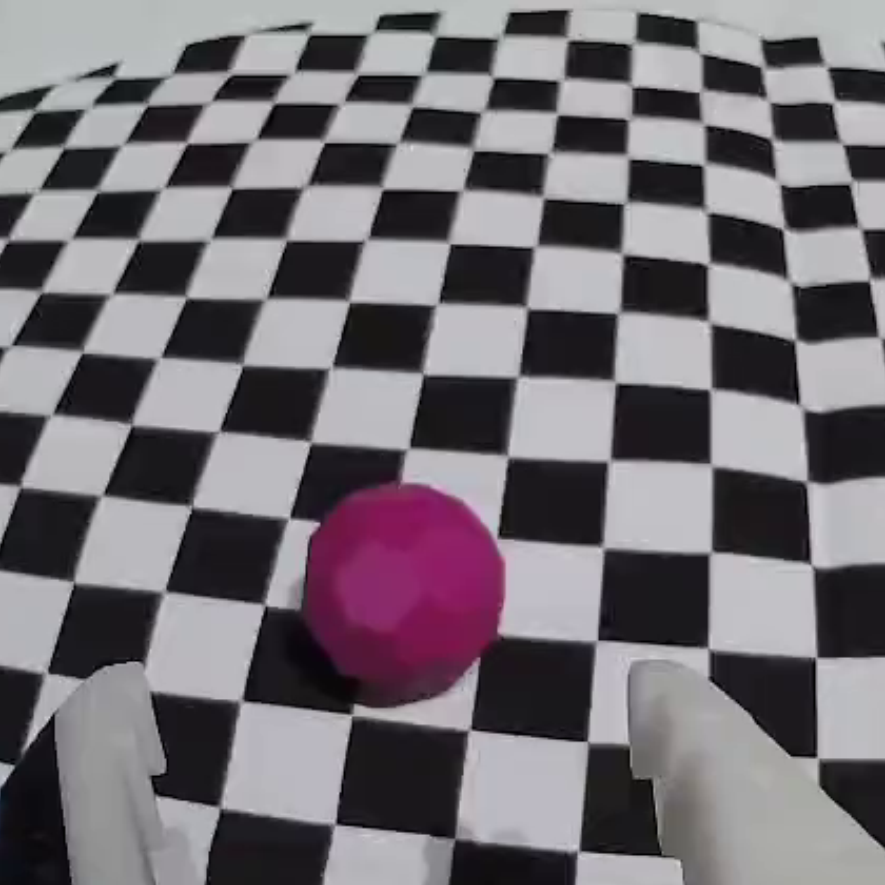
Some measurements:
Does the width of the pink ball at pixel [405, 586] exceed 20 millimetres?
yes

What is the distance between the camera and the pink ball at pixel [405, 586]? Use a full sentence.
The pink ball at pixel [405, 586] sits 17.5 centimetres from the camera.

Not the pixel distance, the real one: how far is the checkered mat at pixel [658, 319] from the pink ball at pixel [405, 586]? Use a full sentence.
From the checkered mat at pixel [658, 319] to the pink ball at pixel [405, 586] it is 10.4 centimetres.

